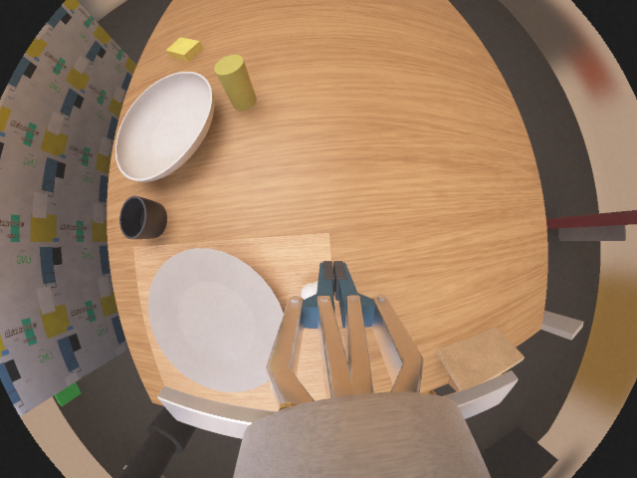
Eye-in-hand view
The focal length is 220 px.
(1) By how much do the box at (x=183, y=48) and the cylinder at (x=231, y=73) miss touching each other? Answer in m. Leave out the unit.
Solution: 0.16
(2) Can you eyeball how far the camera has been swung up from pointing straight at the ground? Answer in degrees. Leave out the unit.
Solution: 3
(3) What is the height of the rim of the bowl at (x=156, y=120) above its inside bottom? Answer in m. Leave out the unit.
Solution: 0.04
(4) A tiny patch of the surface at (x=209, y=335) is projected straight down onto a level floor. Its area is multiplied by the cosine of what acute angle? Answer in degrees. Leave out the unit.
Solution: 0
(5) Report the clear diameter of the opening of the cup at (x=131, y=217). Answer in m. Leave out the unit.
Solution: 0.05
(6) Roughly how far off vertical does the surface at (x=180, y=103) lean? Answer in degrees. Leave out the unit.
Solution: 65
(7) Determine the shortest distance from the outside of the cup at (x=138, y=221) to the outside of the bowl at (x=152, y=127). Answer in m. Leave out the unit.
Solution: 0.02
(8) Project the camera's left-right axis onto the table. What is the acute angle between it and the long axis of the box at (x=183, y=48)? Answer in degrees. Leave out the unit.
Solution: 34
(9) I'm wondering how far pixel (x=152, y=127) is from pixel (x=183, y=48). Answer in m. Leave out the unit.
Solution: 0.17
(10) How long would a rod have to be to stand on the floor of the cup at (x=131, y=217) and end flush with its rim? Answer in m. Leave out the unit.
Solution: 0.04
